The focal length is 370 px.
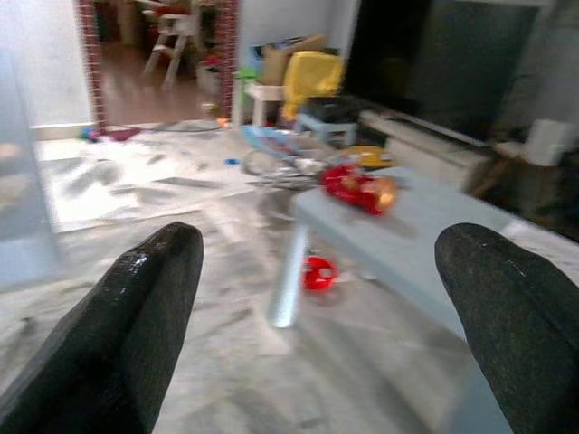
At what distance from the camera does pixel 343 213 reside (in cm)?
90.3

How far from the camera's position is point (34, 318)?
1.041 m

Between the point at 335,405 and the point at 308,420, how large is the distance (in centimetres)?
8.5

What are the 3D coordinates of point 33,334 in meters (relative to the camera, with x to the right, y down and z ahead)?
(-0.706, 0.329, 1.001)

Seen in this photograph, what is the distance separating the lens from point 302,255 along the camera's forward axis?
1005mm

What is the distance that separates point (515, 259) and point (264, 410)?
982 millimetres

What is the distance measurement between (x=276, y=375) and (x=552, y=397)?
1030mm

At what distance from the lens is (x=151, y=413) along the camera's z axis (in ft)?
0.235

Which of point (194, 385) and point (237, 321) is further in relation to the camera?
point (237, 321)

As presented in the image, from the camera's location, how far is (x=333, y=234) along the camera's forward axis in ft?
2.808

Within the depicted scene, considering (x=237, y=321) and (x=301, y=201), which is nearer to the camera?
(x=301, y=201)

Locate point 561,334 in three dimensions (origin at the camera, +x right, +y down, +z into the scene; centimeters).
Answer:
(4.6, 2.0, 6.1)

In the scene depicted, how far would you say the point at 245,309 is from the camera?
118.5 cm

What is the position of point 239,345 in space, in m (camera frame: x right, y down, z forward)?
(-0.150, 0.382, 1.068)

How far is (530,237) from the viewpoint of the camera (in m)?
0.897

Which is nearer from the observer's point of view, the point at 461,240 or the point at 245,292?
the point at 461,240

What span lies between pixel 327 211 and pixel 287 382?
48.3 cm

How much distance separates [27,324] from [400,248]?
1.034 m

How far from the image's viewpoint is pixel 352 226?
2.836 feet

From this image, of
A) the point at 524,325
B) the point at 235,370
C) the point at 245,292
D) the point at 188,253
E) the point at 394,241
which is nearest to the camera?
the point at 524,325

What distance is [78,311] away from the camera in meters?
0.061

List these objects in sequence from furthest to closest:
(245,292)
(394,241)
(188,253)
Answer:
(245,292), (394,241), (188,253)

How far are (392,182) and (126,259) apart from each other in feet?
2.846
